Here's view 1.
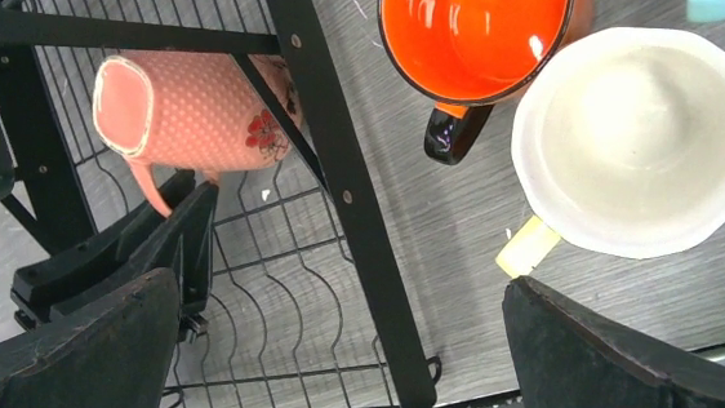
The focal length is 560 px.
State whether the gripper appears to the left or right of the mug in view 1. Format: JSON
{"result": "left"}

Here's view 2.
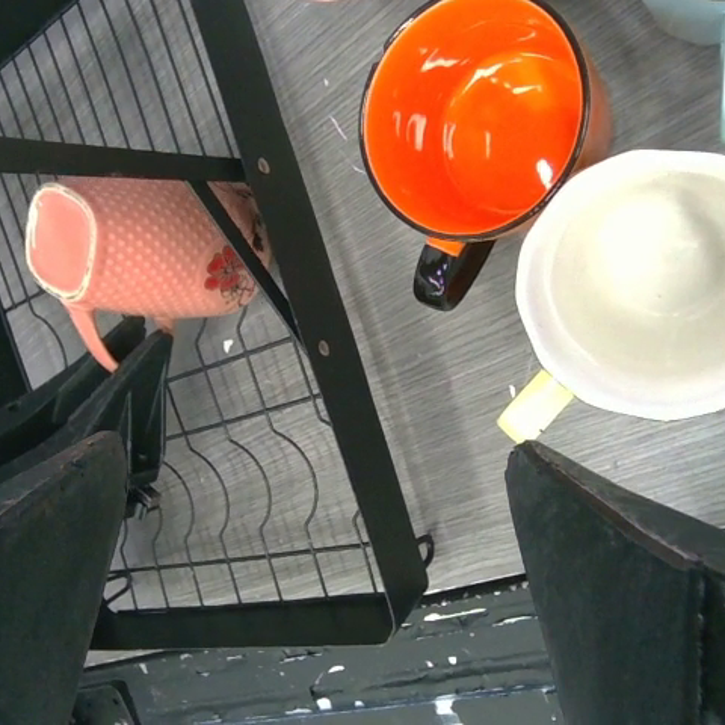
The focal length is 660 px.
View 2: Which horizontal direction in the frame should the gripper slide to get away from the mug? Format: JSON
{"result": "left"}

